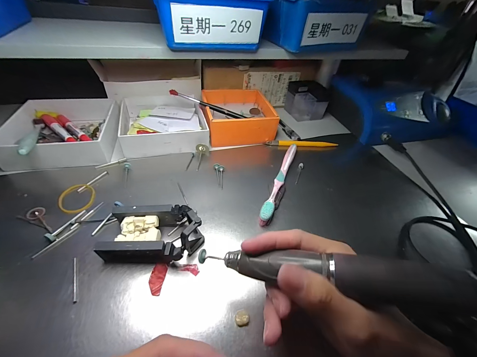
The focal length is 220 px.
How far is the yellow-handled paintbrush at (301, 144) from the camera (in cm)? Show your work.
Edge pixels: (265, 142), (338, 144)
True span parallel to the image plane ≈ 13.2 cm
Apparent span = sqrt((338 - 265)^2 + (144 - 142)^2) = 73 px
Distance from the camera = focal length * true span / apparent span = 220 * 13.2 / 73 = 39.8 cm
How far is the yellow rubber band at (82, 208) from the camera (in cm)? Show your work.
Edge pixels: (58, 198), (94, 198)
True span parallel to the image plane ≈ 4.6 cm
Apparent span = 94 - 58 = 36 px
Distance from the camera = focal length * true span / apparent span = 220 * 4.6 / 36 = 28.1 cm
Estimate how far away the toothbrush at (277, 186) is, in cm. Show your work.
Edge pixels: (291, 144), (261, 226)
True span parallel to the image plane ≈ 12.8 cm
Apparent span = sqrt((291 - 261)^2 + (226 - 144)^2) = 87 px
Distance from the camera = focal length * true span / apparent span = 220 * 12.8 / 87 = 32.4 cm
